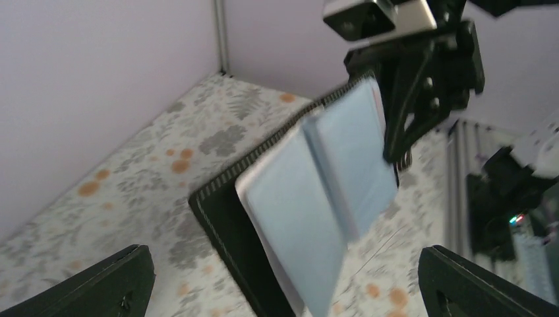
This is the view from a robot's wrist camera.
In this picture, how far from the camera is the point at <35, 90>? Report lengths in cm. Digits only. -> 46.2
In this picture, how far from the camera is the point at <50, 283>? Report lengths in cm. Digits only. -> 44.1
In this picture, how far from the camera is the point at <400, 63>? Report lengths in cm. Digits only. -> 21.1
